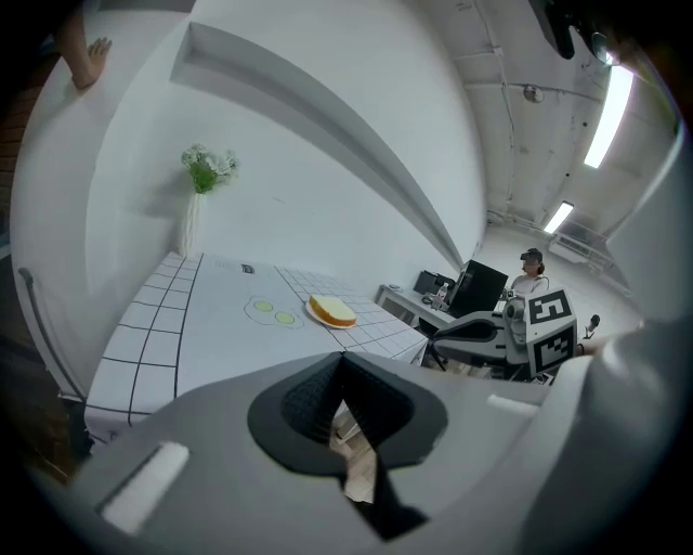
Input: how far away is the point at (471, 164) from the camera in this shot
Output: approx. 146.3 centimetres
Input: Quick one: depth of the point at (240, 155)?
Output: approx. 44.9 centimetres
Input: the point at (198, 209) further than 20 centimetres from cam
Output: yep
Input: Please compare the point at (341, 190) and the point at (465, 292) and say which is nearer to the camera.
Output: the point at (341, 190)
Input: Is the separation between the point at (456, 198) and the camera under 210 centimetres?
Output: yep
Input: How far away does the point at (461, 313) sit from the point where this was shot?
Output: approx. 111.6 centimetres
